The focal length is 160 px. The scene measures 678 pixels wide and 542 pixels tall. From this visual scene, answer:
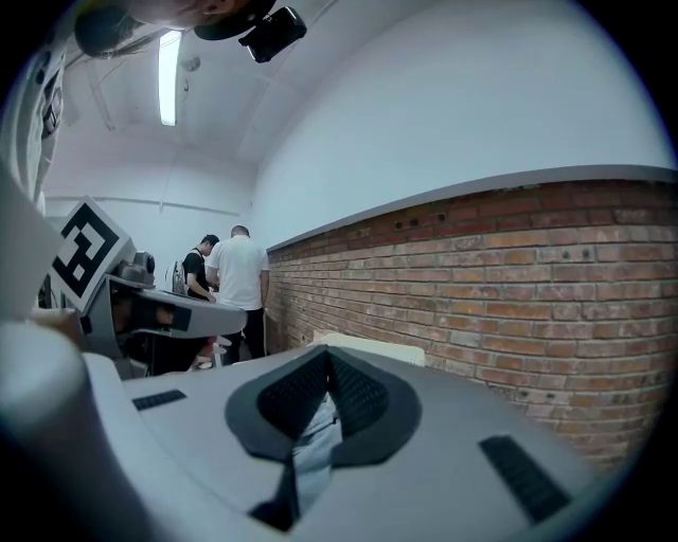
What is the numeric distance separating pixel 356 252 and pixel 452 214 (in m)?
0.511

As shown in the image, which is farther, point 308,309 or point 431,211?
point 308,309

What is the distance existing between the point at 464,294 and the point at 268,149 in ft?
9.705

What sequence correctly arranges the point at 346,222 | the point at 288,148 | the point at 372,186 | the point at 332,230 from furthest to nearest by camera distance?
the point at 288,148 → the point at 332,230 → the point at 346,222 → the point at 372,186

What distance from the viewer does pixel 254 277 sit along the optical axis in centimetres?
120.7

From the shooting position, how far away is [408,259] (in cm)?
65.5

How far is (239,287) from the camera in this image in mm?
1130

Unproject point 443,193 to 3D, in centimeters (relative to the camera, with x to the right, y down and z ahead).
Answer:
(38.2, -27.0, 45.7)

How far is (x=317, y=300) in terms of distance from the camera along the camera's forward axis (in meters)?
1.149

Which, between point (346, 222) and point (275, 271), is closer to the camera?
point (346, 222)

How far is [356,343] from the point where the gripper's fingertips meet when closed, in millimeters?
527

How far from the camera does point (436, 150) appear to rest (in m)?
0.420

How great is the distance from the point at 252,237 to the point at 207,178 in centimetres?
125.3

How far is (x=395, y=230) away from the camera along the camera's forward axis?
0.707m

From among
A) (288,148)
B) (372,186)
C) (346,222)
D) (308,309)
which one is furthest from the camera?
(288,148)

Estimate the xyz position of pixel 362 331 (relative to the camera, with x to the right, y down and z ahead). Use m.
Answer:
(0.161, 0.326, 0.816)

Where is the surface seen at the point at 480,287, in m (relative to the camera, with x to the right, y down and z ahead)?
(0.508, 0.057, 0.434)

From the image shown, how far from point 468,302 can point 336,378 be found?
1.983 ft

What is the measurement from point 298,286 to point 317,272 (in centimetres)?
30.7

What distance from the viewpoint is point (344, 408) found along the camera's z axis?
84mm

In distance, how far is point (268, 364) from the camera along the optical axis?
0.078 metres

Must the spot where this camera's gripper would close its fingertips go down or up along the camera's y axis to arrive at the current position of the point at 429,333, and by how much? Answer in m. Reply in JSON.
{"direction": "down", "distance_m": 0.199}

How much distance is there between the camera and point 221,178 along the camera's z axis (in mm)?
2066

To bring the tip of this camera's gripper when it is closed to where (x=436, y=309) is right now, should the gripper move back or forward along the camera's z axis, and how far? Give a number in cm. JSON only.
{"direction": "forward", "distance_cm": 44.1}

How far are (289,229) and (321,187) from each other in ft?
1.494

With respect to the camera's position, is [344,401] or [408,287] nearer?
[344,401]

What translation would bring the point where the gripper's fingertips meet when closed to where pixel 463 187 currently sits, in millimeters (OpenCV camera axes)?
(430, -323, 292)
